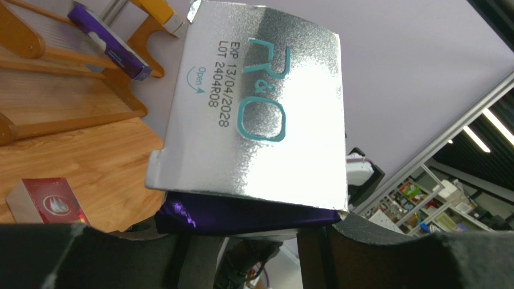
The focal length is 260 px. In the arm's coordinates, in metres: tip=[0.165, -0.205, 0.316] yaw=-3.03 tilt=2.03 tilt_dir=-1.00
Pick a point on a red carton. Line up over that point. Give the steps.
Red carton: pixel (41, 201)
Going straight down, the gripper lands: below the picture
Gap right in the picture ~ -0.147 m
Gap up in the picture ~ 0.170 m
Picture right, in the arm's axes = (cos(yaw), sin(yaw)) = (cos(-3.03), sin(-3.03)) = (-0.994, -0.111)
Picture up, in the arm's axes = (-sin(yaw), cos(yaw)) = (0.111, -0.994)
Move = gap right * picture right + gap up * picture up = -0.147 * (-0.994, -0.111) + 0.170 * (0.111, -0.994) = (0.165, -0.153) m
New position = tip + move = (0.165, -0.205) + (0.165, -0.153) = (0.330, -0.358) m
Length of the move = sqrt(0.165**2 + (-0.153)**2) = 0.225 m
Lined up to begin with (within 0.02 m)? 0.225 >= 0.02, so no
